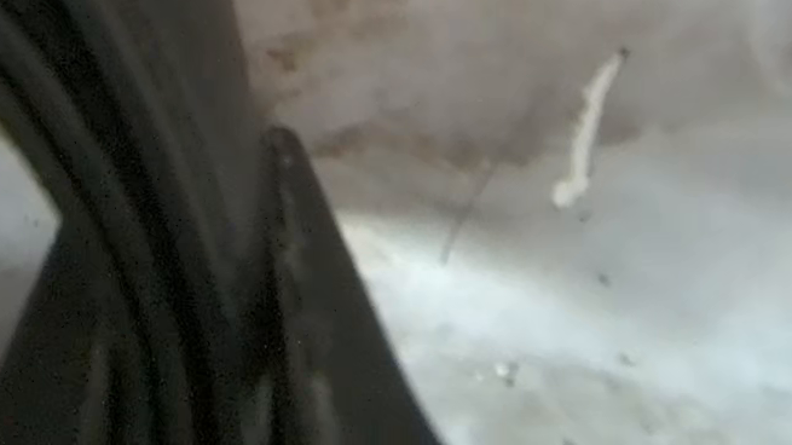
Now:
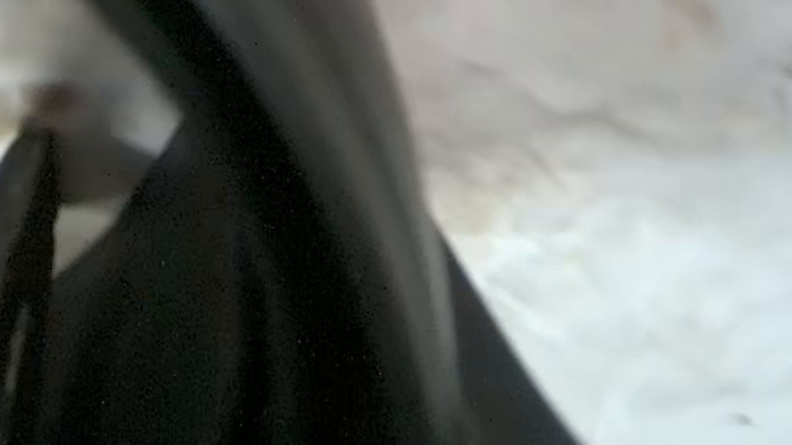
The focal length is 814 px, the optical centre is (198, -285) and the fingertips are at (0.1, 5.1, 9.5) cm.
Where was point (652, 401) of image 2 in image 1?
out of view
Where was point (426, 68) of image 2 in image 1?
[728, 397]
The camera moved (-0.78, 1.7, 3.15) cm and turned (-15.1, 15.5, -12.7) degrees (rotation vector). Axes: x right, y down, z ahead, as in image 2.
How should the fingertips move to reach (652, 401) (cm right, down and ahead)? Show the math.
Match in image 1: out of view, so can't triangulate
Depth ≈ 11.9 cm
Right of the camera ≈ 6.7 cm
Down from the camera ≈ 9.4 cm
Offset = (right, down, depth) - fingertips = (6.7, 9.4, 11.9) - (0.1, 5.1, 9.5) = (6.6, 4.3, 2.4) cm
Is that point where the fingertips would close? no
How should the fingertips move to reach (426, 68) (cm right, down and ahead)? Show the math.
Match in image 1: (728, 397)
Lens distortion: small, but non-square pixels can throw off triangulation
Depth ≈ 8.9 cm
Right of the camera ≈ 2.5 cm
Down from the camera ≈ 3.6 cm
Offset = (right, down, depth) - fingertips = (2.5, 3.6, 8.9) - (0.1, 5.1, 9.5) = (2.4, -1.5, -0.6) cm
Is that point where the fingertips would close? maybe
